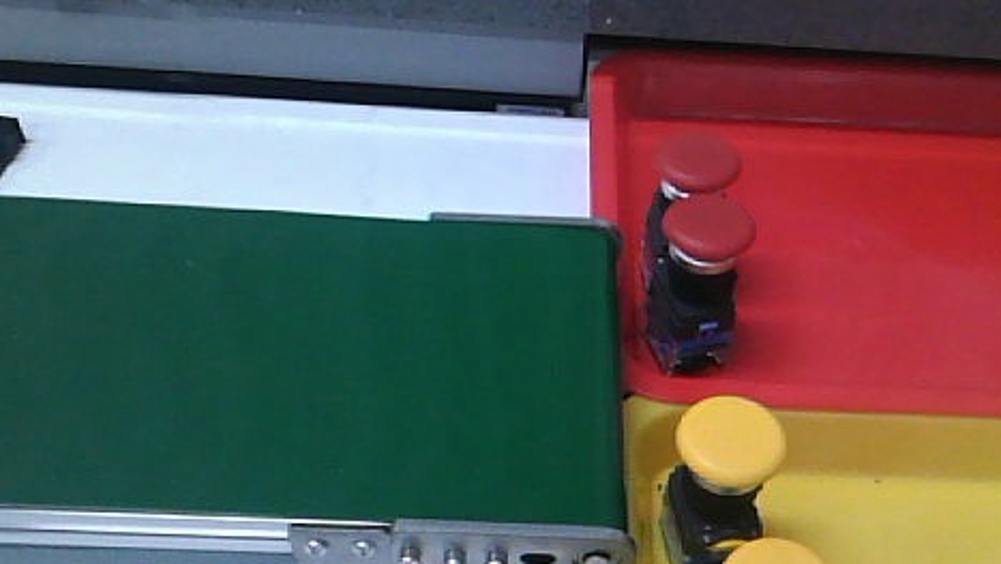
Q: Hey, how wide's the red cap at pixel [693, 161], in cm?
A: 3.5 centimeters.
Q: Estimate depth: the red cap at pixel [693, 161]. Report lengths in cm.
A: 44.8 centimeters.
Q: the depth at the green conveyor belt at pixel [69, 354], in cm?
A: 37.8 centimeters.
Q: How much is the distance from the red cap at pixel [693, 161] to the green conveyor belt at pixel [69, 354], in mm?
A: 257 millimeters.
